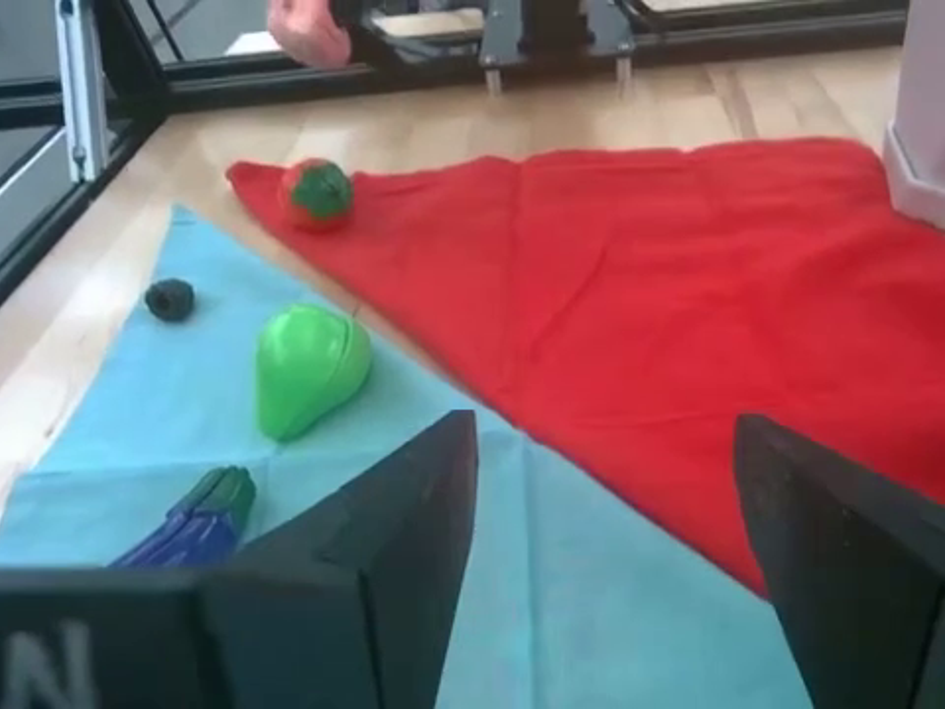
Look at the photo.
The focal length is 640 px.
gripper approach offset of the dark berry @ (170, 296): 24.5 cm.
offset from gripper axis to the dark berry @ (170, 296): 21.8 cm to the left, 4.0 cm down.
